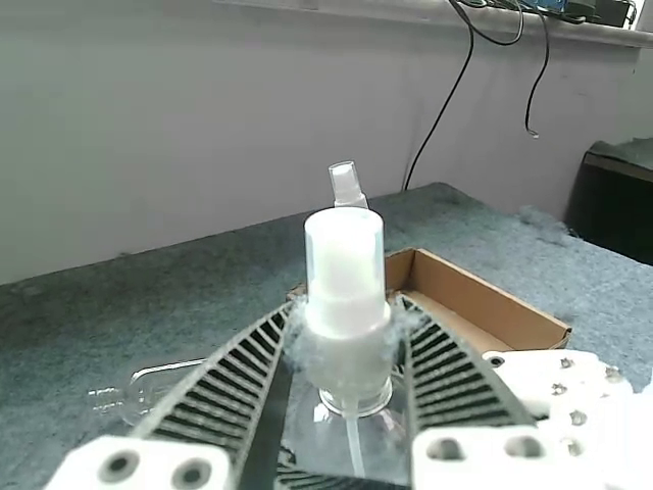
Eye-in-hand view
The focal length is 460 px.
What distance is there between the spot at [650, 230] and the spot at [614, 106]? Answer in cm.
33.5 centimetres
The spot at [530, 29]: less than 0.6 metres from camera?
no
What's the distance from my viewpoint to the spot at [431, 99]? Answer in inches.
27.5 inches
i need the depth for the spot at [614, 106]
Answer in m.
1.165 metres
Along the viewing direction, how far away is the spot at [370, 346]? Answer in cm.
11.9 centimetres
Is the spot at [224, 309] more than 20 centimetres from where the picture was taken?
yes
